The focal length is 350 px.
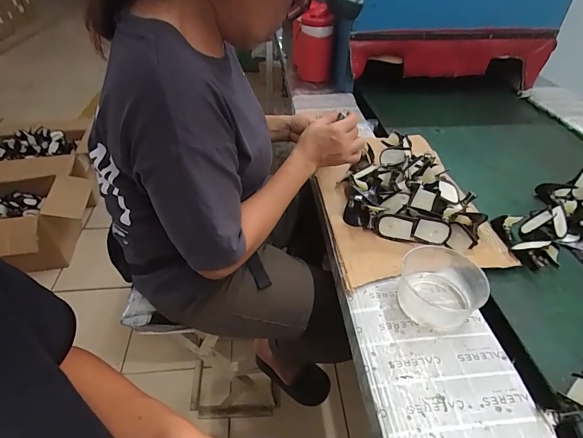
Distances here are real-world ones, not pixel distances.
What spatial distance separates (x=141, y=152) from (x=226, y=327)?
0.387 meters

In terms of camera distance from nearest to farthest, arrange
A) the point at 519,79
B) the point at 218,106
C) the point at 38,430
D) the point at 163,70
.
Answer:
the point at 38,430
the point at 163,70
the point at 218,106
the point at 519,79

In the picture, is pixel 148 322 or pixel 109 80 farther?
pixel 148 322

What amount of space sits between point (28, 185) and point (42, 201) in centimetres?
17.6

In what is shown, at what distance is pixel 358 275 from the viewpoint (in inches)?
22.43

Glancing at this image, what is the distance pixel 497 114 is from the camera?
1.331 meters

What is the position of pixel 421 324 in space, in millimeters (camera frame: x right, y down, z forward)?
(187, 152, 505)

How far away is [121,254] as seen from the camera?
69.6 centimetres

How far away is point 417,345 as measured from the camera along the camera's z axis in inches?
19.01

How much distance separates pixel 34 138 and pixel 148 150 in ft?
6.826

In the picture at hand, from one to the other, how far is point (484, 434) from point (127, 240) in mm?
605

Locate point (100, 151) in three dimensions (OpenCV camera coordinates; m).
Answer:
(-0.293, -0.104, 0.537)

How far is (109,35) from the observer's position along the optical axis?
0.499 meters

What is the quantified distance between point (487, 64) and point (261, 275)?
111.0 centimetres

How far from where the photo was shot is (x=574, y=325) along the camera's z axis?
0.537 m

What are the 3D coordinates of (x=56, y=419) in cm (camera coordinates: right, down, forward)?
(-18.6, 15.8, 27.7)

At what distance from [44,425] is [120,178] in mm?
366

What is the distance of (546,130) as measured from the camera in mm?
1025

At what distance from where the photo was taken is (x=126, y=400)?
0.350 meters

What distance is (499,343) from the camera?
0.496 meters

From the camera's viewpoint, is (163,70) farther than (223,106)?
No

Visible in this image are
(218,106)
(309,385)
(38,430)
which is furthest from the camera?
(309,385)

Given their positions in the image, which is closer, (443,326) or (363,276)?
(443,326)
